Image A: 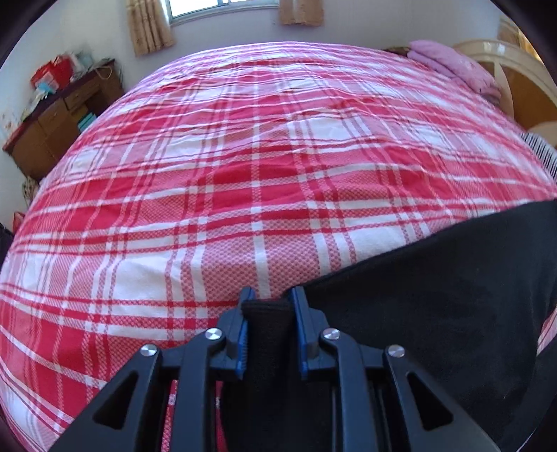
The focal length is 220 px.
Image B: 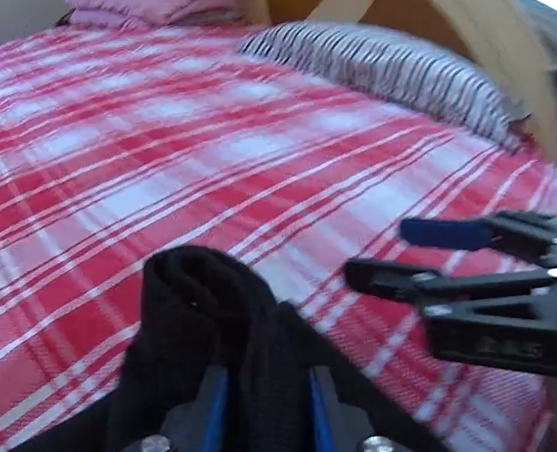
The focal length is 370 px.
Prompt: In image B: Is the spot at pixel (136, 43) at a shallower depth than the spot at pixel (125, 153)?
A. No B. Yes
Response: A

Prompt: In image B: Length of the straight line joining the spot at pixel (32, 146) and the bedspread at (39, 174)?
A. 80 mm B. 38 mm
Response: A

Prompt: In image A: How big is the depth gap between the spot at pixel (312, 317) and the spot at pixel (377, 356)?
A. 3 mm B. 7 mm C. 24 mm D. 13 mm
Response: C

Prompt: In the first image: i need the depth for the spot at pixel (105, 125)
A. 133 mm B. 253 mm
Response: B

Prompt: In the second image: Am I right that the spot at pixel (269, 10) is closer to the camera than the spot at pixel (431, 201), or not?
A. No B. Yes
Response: A

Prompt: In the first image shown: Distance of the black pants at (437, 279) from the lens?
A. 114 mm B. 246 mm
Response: A

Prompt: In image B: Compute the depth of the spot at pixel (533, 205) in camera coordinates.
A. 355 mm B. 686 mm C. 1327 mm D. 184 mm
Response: A

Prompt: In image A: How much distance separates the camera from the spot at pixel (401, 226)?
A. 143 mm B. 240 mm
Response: A

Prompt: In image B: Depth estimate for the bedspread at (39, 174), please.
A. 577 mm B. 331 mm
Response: B

